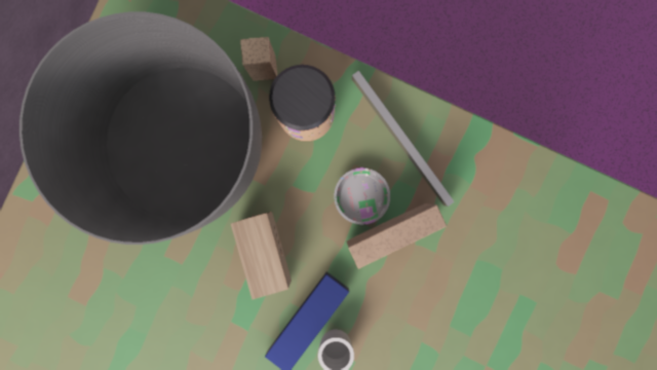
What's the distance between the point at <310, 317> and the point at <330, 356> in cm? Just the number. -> 6.0
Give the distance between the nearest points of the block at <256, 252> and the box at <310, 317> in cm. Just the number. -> 2.6
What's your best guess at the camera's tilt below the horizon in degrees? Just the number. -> 89
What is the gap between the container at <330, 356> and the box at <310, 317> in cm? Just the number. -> 0.8
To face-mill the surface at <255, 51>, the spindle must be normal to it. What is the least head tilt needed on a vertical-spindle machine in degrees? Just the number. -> 0
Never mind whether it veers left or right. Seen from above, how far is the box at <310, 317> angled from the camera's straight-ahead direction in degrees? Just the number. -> 37
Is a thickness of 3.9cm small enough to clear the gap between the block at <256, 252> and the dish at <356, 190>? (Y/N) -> Y
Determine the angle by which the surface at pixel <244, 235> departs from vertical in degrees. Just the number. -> 90
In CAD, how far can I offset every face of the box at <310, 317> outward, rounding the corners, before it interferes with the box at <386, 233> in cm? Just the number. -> 3.1
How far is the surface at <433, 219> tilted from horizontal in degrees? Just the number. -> 0
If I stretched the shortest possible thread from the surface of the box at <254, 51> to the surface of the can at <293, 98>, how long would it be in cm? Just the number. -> 2.1
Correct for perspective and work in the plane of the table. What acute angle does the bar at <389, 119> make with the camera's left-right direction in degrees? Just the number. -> 54
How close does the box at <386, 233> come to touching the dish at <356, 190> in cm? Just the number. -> 0.8
